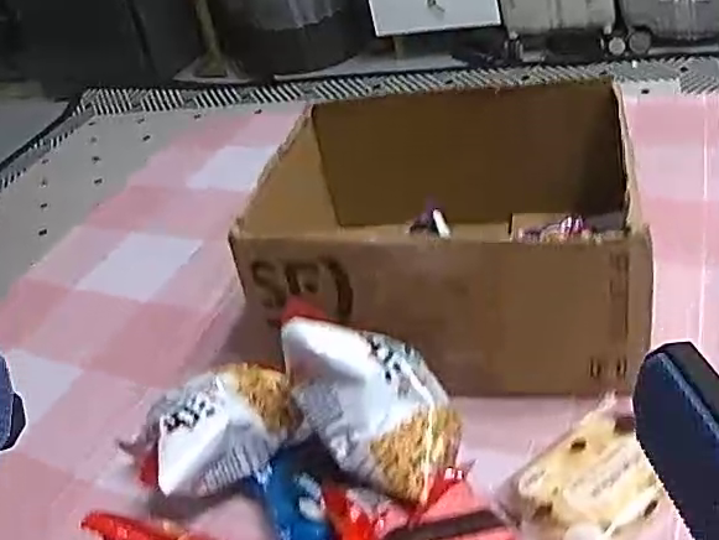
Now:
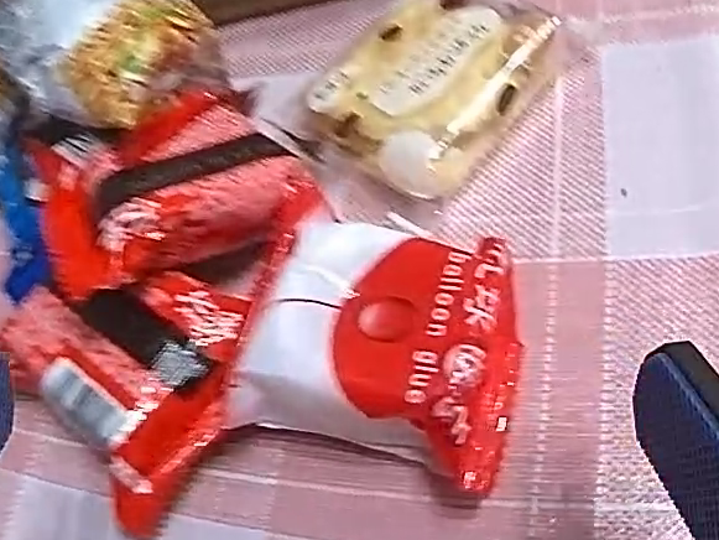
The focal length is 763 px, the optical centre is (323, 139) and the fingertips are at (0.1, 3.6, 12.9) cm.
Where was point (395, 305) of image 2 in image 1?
out of view
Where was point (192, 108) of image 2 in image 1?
[446, 482]
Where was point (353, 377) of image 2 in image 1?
out of view
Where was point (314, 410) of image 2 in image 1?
out of view
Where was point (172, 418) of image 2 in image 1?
out of view
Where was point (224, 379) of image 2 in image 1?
out of view
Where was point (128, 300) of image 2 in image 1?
out of view
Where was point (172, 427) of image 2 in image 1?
out of view
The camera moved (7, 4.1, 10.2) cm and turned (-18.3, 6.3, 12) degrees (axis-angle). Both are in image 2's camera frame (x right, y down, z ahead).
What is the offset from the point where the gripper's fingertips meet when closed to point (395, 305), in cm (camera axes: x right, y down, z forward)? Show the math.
In image 1: out of view, so can't triangulate
Estimated depth ≈ 15.6 cm
Right of the camera = (x − centre x) × depth ÷ focal length = (395 − 323) × 15.6 ÷ 763 = 1.5 cm
Down from the camera = (y − centre y) × depth ÷ focal length = (305 − 139) × 15.6 ÷ 763 = 3.4 cm
From the fingertips = (right, down, depth) − fingertips = (1.5, 3.4, 15.6) − (0.1, 3.6, 12.9) = (1.4, -0.2, 2.7) cm
Between the fingers? no
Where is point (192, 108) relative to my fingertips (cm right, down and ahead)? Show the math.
In image 1: (446, 482)
Lens distortion: too large to triangulate
Estimated depth ≈ 20.5 cm
Right of the camera = (x − centre x) × depth ÷ focal length = (192 − 323) × 20.5 ÷ 763 = -3.5 cm
Down from the camera = (y − centre y) × depth ÷ focal length = (108 − 139) × 20.5 ÷ 763 = -0.8 cm
From the fingertips = (right, down, depth) − fingertips = (-3.5, -0.8, 20.5) − (0.1, 3.6, 12.9) = (-3.6, -4.4, 7.6) cm
Between the fingers? no
